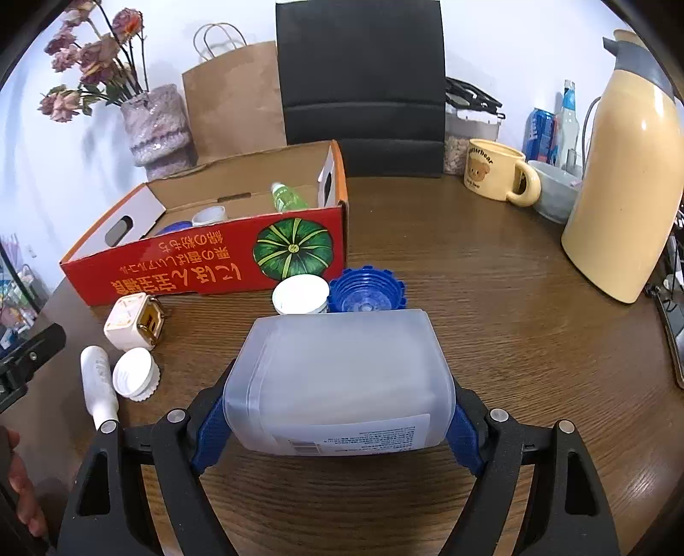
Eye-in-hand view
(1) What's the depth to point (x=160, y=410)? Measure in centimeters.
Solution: 13.3 cm
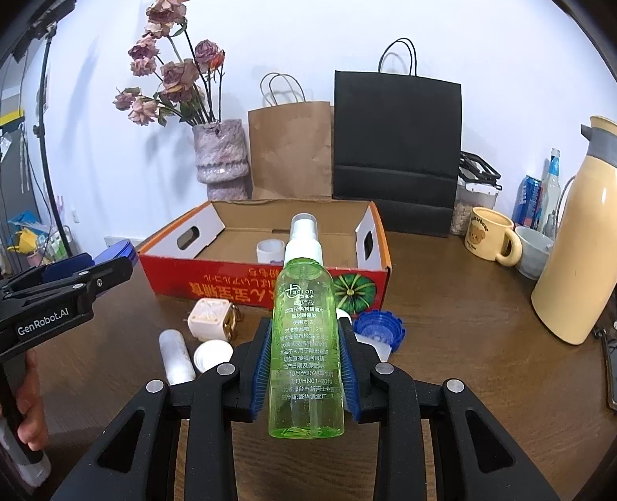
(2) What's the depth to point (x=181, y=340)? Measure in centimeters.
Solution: 20.7 cm
